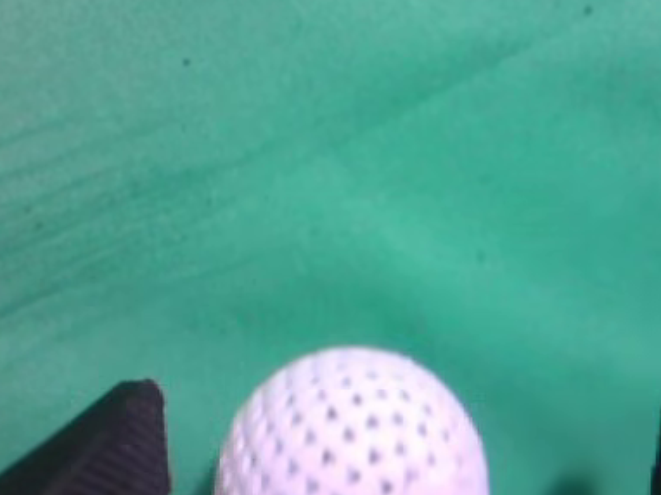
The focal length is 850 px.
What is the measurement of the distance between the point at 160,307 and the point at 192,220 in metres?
0.016

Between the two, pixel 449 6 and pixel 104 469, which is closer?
pixel 104 469

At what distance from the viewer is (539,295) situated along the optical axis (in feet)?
0.476

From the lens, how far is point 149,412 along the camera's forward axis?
10.9cm

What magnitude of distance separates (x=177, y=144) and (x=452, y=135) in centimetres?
4.7

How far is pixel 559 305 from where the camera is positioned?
0.476 ft

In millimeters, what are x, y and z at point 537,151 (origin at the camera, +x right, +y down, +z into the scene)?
(36, -17, 144)

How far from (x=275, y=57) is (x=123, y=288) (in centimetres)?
4.7

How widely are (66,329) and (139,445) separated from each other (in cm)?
5.0

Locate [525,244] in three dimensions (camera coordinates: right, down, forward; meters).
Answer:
(0.034, 0.000, 0.145)

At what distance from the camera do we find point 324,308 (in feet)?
0.485

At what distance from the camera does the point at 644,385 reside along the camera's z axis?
5.70 inches

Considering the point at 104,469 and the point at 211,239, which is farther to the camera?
the point at 211,239

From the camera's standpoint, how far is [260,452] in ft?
0.374

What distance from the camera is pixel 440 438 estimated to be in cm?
11.6

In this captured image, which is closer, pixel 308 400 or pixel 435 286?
pixel 308 400

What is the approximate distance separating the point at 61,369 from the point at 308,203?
0.166ft

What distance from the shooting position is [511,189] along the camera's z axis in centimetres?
14.4

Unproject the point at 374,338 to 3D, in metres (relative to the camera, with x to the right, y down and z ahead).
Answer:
(0.008, 0.016, 0.147)

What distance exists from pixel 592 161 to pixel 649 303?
2.7cm

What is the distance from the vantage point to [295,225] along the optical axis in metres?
0.147
